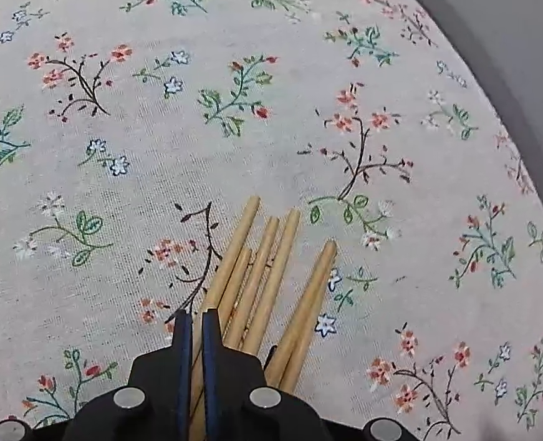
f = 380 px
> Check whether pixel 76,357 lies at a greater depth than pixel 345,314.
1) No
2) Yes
1)
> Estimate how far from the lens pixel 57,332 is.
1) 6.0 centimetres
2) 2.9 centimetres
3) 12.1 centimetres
3)
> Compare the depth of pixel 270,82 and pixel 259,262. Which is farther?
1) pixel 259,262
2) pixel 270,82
2)
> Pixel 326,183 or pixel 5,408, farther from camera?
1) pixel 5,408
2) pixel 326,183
2)
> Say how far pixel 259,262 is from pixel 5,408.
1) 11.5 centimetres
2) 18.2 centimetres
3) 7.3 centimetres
1)
